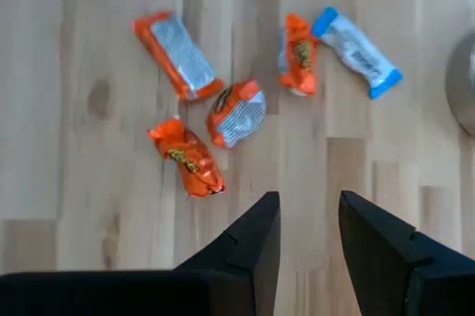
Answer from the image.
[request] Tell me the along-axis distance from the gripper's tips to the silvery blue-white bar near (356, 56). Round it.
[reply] Around 8 inches to go.
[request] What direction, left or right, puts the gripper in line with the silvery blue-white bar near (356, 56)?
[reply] Right, that's it.
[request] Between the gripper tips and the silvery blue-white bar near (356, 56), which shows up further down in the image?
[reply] The gripper tips are further down in the image.
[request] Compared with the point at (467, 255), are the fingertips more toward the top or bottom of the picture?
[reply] The fingertips are nearer the top of the picture than the point at (467, 255).
